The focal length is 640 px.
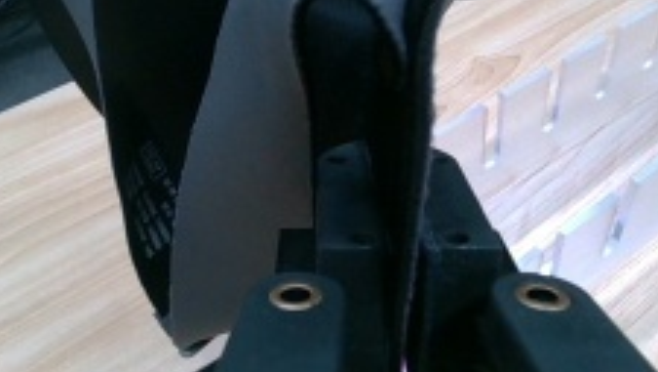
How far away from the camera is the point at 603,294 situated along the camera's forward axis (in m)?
0.331

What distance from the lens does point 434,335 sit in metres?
0.084

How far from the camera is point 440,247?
81 millimetres

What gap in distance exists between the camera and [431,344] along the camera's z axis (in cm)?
8.4

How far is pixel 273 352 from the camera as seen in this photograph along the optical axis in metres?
0.065

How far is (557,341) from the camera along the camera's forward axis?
68 millimetres
